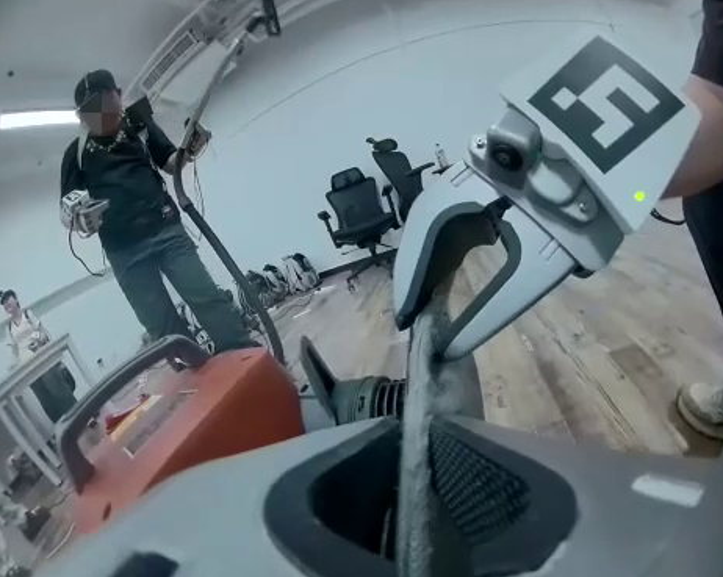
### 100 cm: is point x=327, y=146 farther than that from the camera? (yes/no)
Yes.

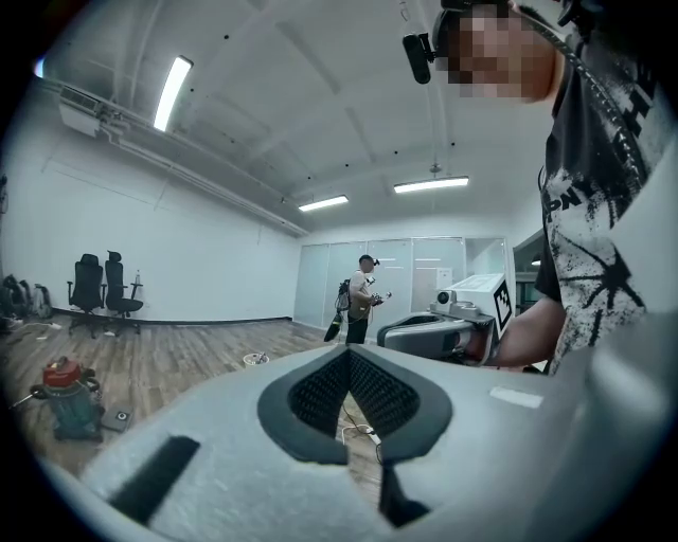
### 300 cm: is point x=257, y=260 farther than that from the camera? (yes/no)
Yes.

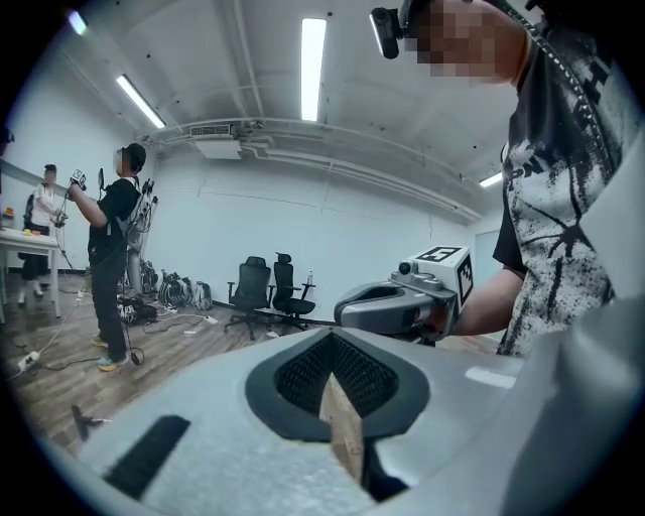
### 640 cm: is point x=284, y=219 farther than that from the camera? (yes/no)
No.

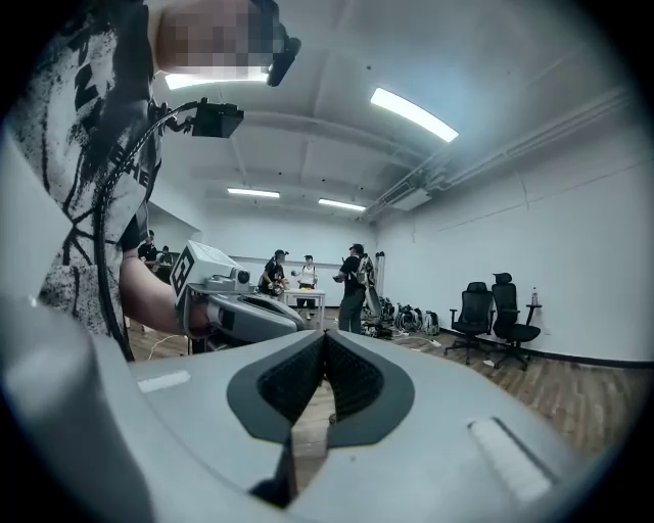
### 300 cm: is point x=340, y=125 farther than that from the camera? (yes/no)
No.

